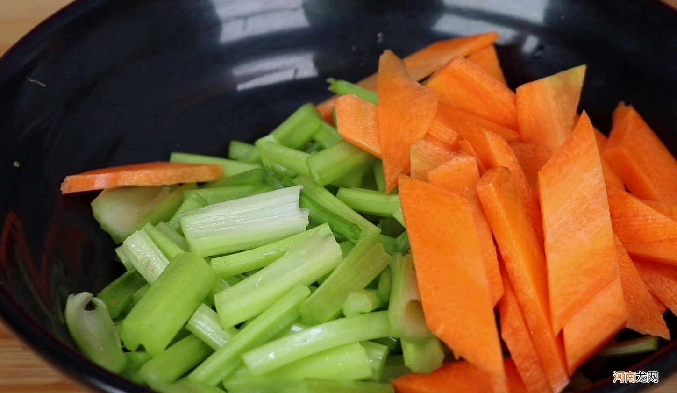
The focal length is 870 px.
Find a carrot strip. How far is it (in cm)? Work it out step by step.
Pixel: (141, 176)
Opposite edges: (61, 184), (221, 169)
Apparent span = √((221 − 61)² + (184 − 169)²) = 161 px
Real span ≈ 4.6 cm
Depth = focal length × real span ÷ apparent span = 870 × 4.6 ÷ 161 = 24.9 cm
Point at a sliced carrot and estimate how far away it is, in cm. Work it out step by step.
Pixel: (577, 225)
Opposite edges: (559, 331), (583, 114)
Apparent span = √((583 − 559)² + (331 − 114)²) = 218 px
Real span ≈ 5.1 cm
Depth = focal length × real span ÷ apparent span = 870 × 5.1 ÷ 218 = 20.4 cm
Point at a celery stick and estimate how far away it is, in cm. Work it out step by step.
Pixel: (316, 341)
Opposite edges: (244, 362), (387, 319)
Apparent span = √((387 − 244)² + (362 − 319)²) = 149 px
Real span ≈ 3.5 cm
Depth = focal length × real span ÷ apparent span = 870 × 3.5 ÷ 149 = 20.4 cm
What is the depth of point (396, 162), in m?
0.232
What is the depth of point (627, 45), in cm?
27.5
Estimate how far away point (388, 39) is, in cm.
30.1
